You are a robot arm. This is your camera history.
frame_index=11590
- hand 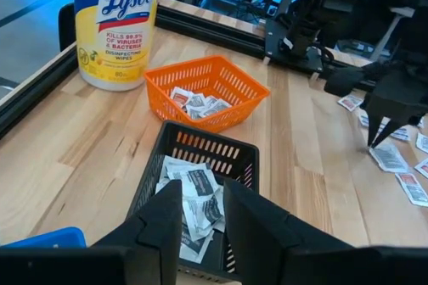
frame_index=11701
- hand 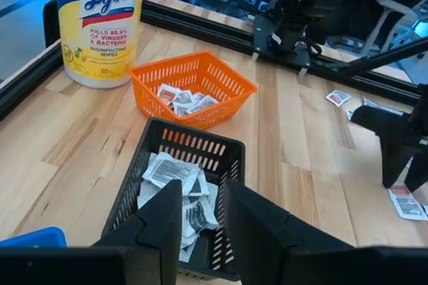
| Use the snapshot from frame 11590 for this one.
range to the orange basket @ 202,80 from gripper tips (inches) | 14.6 |
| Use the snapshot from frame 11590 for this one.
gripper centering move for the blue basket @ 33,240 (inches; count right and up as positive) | -4.5, -2.9 |
